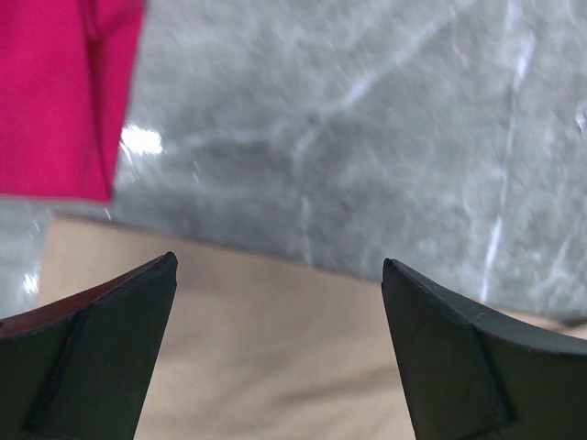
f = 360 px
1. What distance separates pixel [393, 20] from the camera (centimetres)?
Close to 18.5 cm.
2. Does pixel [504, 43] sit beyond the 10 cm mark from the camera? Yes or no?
Yes.
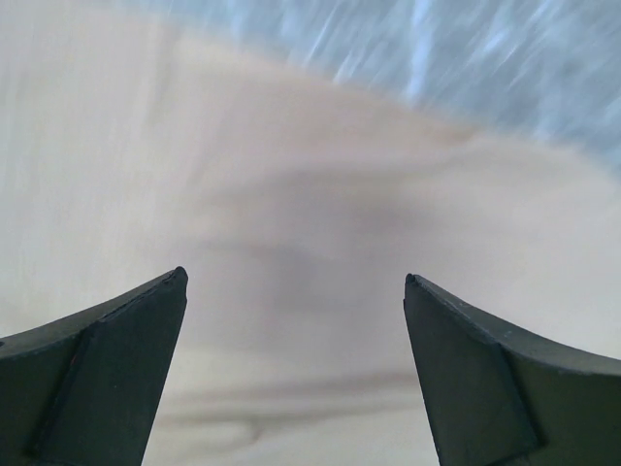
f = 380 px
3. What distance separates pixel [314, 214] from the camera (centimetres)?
Close to 26.4 cm.
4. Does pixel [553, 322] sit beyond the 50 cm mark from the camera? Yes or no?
No.
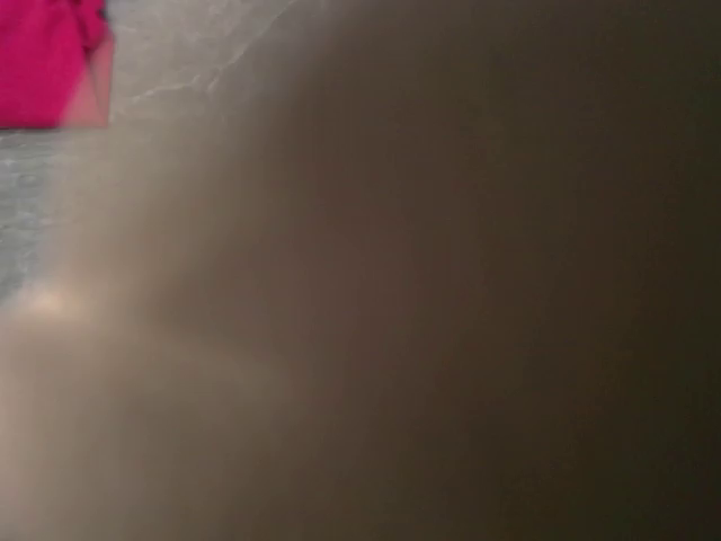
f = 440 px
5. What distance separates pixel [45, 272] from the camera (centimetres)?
Close to 34.1 cm.
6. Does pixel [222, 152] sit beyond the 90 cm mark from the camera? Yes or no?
No.
